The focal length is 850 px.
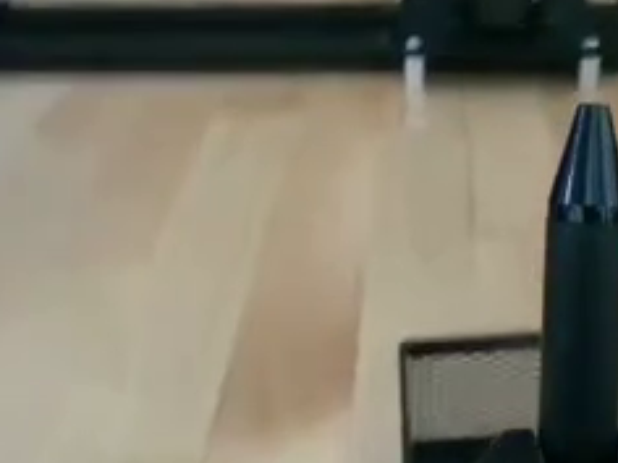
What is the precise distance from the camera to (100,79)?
564 mm

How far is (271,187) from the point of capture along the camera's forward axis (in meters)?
0.440

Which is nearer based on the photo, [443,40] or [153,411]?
[153,411]

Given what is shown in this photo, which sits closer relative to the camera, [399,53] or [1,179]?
[1,179]

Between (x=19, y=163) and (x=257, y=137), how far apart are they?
120mm

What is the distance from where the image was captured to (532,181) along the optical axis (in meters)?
0.420

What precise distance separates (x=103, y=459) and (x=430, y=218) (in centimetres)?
18.2

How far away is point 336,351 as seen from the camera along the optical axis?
0.329m

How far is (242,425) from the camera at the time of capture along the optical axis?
30.1 centimetres

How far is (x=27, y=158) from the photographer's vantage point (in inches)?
19.19

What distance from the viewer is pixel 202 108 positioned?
523mm

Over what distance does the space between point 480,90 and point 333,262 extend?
195mm

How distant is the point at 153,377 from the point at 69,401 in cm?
2.9

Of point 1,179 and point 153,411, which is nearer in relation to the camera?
point 153,411

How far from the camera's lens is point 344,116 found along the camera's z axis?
1.641ft

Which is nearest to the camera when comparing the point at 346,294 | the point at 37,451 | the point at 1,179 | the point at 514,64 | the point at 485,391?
the point at 485,391

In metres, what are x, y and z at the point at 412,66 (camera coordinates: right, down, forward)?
(0.065, -0.099, 0.524)

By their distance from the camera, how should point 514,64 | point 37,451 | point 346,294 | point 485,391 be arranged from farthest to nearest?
1. point 514,64
2. point 346,294
3. point 37,451
4. point 485,391

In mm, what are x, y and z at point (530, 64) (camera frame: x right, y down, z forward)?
(139, -105, 526)

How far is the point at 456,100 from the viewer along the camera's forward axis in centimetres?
50.6

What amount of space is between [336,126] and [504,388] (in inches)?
10.49

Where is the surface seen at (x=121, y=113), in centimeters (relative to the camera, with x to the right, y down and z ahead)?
(-10.1, -6.5, 52.3)

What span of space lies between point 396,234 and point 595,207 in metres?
0.303
